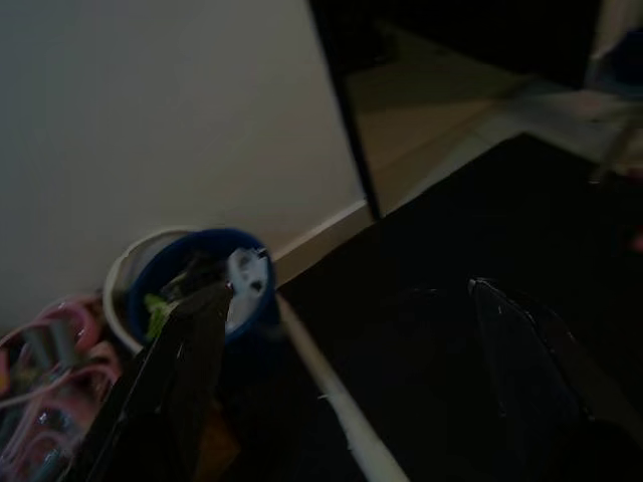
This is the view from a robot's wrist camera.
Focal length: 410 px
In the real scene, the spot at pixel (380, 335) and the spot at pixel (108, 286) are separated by 0.567 meters, point to point.
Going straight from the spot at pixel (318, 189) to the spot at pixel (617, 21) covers 1.014 meters.
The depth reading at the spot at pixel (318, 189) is 0.989 meters.
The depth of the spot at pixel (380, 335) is 0.905 meters.
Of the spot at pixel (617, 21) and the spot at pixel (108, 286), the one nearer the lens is the spot at pixel (108, 286).
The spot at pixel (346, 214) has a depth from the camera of 1.076 meters.
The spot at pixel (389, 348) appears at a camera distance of 0.879 meters.
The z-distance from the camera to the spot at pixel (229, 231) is 0.862 meters.
